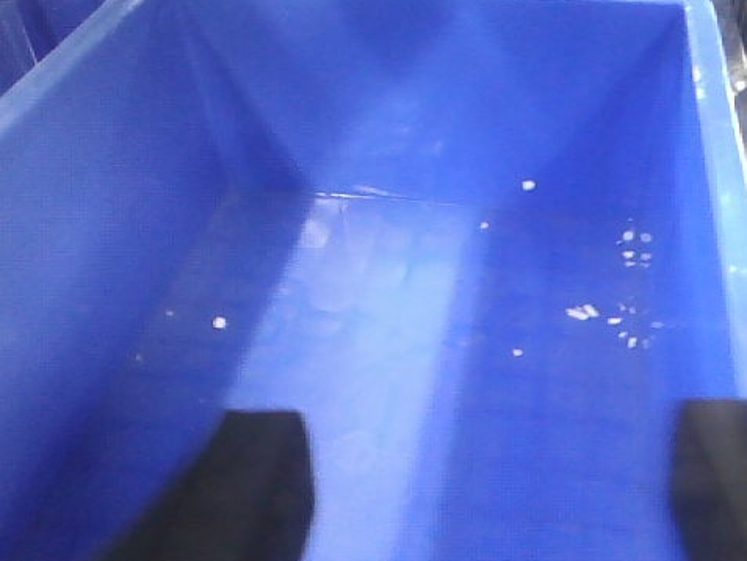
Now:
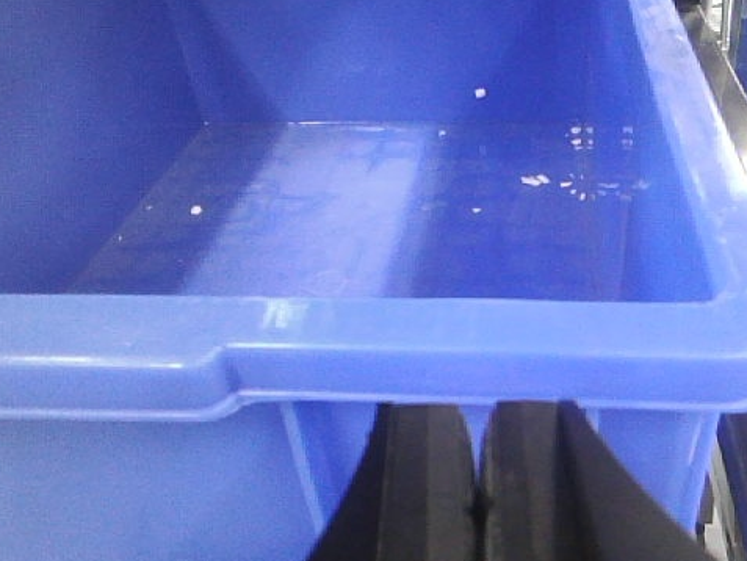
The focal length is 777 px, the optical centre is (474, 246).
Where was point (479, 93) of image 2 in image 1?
[528, 185]
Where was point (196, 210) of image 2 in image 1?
[220, 323]
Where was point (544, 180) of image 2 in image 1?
[591, 313]
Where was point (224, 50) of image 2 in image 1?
[253, 118]
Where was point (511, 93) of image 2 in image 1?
[562, 186]
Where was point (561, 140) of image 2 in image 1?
[612, 249]
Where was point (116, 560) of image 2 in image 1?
out of view
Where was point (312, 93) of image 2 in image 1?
[346, 166]
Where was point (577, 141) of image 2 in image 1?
[629, 254]
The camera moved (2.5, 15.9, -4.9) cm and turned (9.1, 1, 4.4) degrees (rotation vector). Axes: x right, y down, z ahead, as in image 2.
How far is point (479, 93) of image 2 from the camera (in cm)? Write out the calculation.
Same point in image 1: (528, 185)
Lens distortion: small
Without the rotation = (528, 185) rotated by (-9.1, -1, -4.4) degrees = (514, 305)
Disparity in y = 305 - 93 = 212 px
Pixels from centre = 305 - 246 = 59 px
Depth = (focal length * move down - pixels from centre * move ahead) / disparity = (777 * 15.9 - 59 * (-4.9)) / 212 = (12354.3 - (-289.1)) / 212 = 12643.4 / 212 = 59.6 cm
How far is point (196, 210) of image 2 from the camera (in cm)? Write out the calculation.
Same point in image 1: (220, 323)
Lens distortion: small
Without the rotation = (220, 323) rotated by (-9.1, -1, -4.4) degrees = (208, 472)
Disparity in y = 472 - 210 = 262 px
Pixels from centre = 472 - 246 = 226 px
Depth = (focal length * move down - pixels from centre * move ahead) / disparity = (777 * 15.9 - 226 * (-4.9)) / 262 = (12354.3 - (-1107.4)) / 262 = 13461.7 / 262 = 51.4 cm
